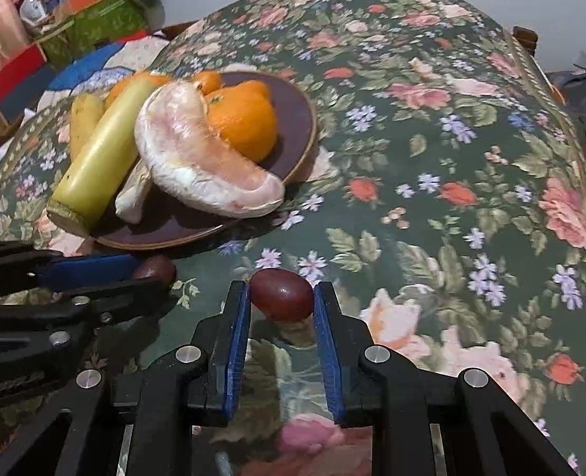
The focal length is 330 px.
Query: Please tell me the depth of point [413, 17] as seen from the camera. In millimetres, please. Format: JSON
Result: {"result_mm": 401}
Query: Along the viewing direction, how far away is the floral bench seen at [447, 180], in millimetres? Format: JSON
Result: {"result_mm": 189}
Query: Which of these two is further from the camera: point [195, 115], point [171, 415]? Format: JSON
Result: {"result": "point [195, 115]"}
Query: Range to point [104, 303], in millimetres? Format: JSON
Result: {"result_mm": 119}
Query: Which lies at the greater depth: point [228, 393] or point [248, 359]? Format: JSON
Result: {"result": "point [248, 359]"}
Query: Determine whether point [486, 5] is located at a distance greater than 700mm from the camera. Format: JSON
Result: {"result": true}
